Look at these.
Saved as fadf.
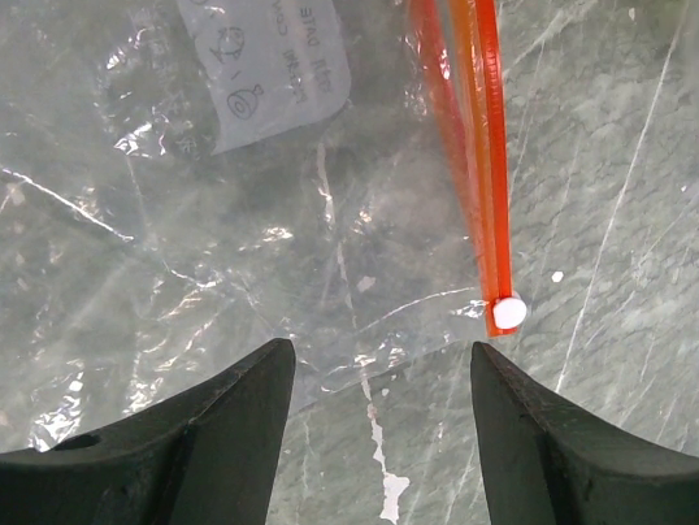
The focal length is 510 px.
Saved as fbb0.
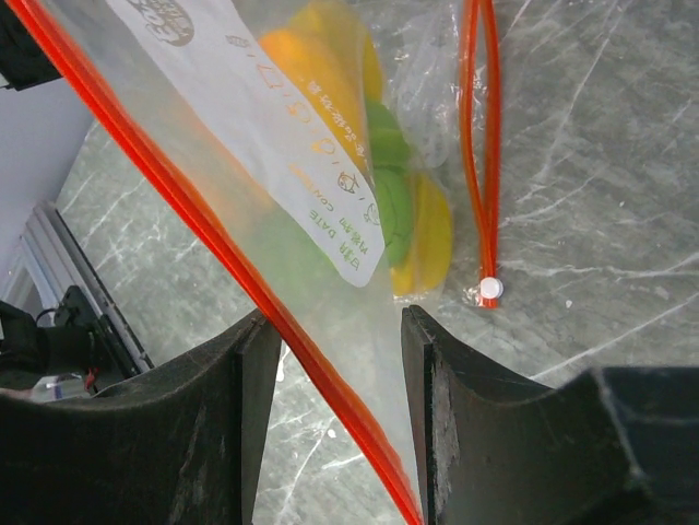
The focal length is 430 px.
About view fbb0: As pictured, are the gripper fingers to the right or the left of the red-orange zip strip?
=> left
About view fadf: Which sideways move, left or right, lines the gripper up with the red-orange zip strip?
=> right
